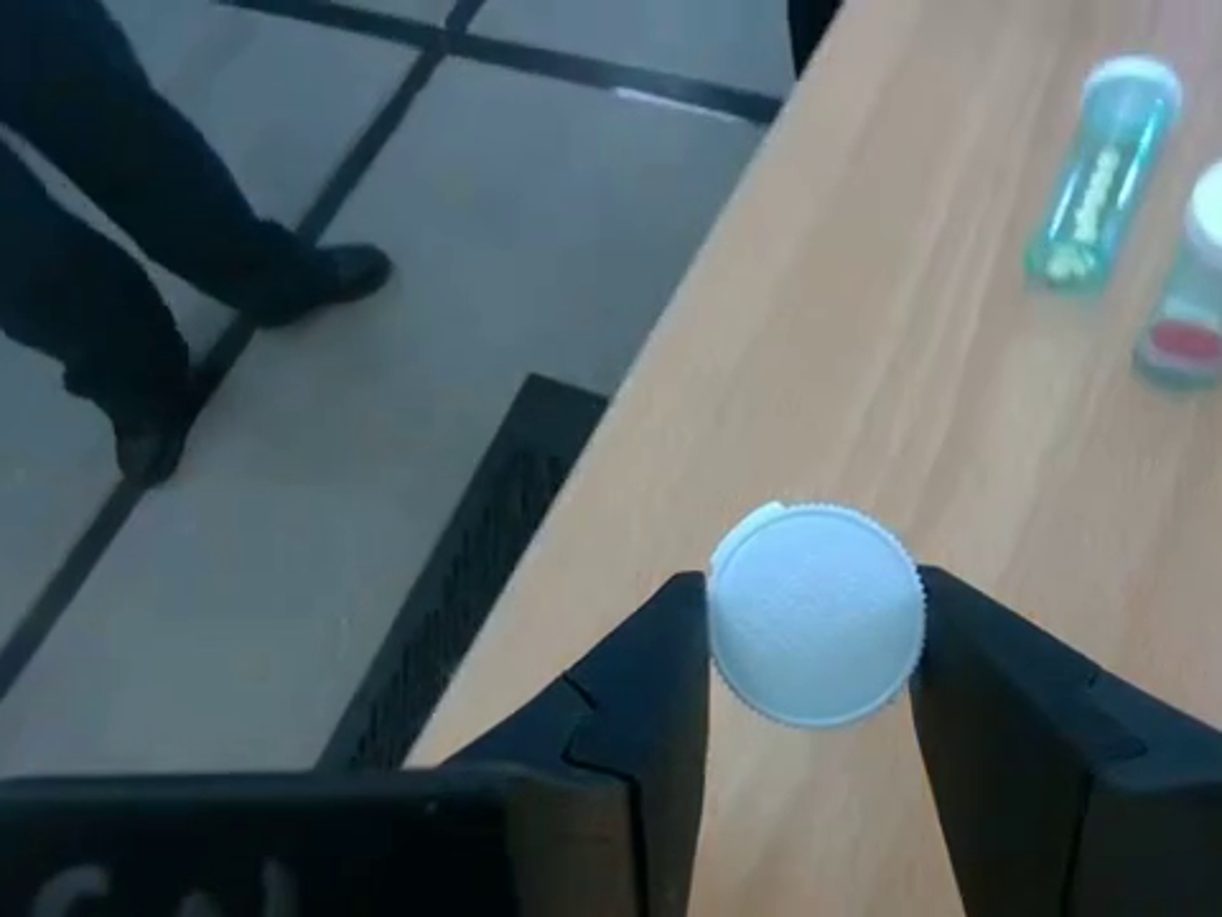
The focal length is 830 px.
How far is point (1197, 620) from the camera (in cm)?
19.0
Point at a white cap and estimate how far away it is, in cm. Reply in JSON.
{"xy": [815, 612], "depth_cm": 9.6}
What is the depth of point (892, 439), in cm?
22.3
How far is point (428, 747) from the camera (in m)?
0.21
